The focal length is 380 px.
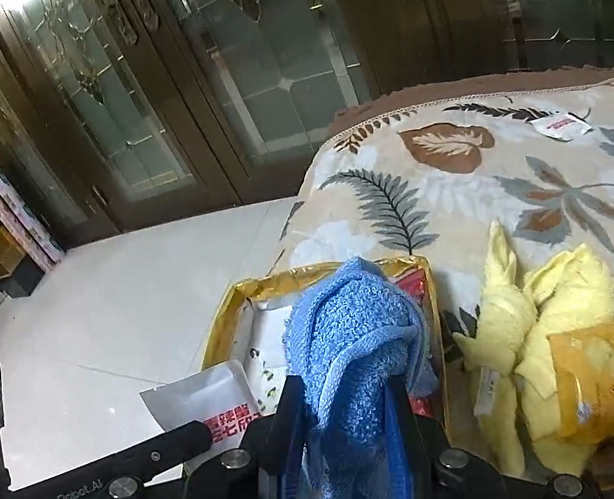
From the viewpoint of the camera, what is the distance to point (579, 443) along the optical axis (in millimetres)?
173

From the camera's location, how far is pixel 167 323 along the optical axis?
118.2cm

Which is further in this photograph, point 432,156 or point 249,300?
point 432,156

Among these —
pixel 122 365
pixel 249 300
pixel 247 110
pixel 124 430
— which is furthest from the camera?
pixel 247 110

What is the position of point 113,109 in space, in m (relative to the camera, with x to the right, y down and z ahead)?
(-0.814, -0.594, 1.365)

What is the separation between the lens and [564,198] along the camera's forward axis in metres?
0.340

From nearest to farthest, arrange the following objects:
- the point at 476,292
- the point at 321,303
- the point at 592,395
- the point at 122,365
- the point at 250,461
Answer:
1. the point at 250,461
2. the point at 321,303
3. the point at 592,395
4. the point at 476,292
5. the point at 122,365

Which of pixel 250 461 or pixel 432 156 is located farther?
pixel 432 156

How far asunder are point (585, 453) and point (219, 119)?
4.478 ft

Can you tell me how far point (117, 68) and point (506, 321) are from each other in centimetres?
151.8

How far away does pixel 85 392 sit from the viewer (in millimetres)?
1111

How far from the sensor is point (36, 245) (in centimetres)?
203.0

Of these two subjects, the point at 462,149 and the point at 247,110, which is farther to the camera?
the point at 247,110

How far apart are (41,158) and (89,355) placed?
3.928 feet

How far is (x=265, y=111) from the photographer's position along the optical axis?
123.1 cm

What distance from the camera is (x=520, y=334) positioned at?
0.229 metres

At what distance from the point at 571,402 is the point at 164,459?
23.3 cm

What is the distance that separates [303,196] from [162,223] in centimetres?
139.5

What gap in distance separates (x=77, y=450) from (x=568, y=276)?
4.342 feet

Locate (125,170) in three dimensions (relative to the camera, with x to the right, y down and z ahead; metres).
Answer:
(-0.841, -0.380, 1.598)

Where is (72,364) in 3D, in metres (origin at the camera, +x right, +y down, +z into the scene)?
(-0.957, 0.427, 1.267)

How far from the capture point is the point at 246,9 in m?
0.981

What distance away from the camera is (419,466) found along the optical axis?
0.072 meters
